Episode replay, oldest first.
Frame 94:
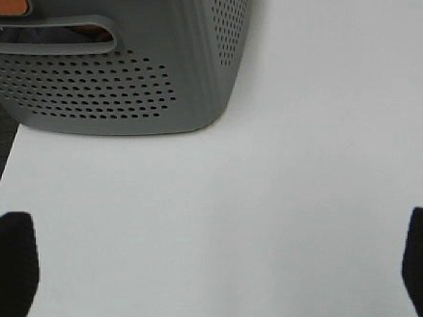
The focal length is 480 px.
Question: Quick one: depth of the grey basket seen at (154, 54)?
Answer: 14.8 inches

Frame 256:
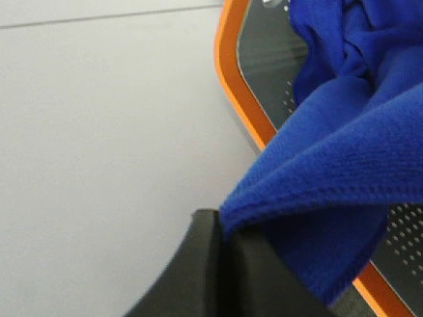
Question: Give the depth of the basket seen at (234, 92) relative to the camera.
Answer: 19.7 inches

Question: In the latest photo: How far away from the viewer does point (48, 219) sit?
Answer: 18.3 inches

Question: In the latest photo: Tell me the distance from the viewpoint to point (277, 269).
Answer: 3.5 inches

